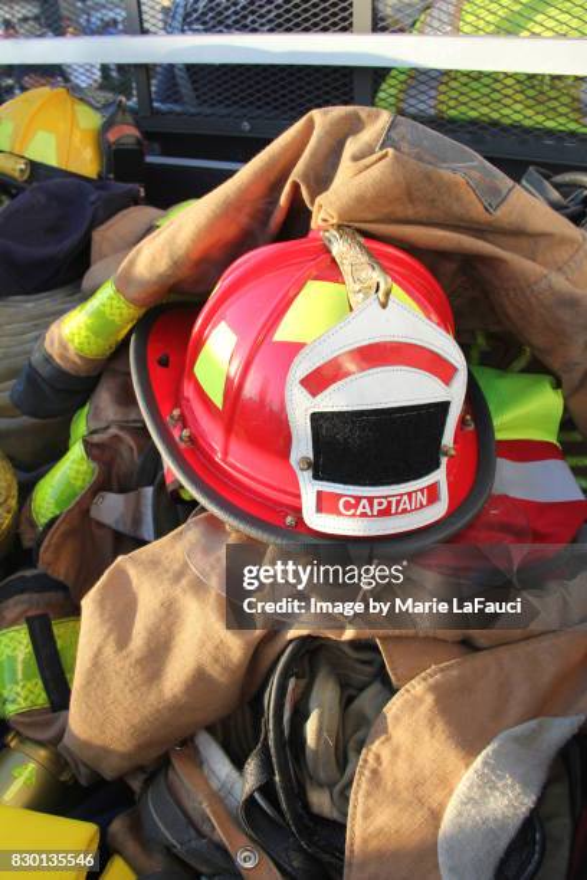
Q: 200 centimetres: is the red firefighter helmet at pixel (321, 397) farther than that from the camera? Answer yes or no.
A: no
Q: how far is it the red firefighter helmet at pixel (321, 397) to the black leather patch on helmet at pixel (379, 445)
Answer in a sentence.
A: It's about 5.5 centimetres.
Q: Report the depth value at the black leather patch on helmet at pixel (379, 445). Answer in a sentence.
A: That's 93.4 centimetres.
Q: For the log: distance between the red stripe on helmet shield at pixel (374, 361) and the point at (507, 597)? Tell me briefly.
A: Straight line: 20.7 centimetres.
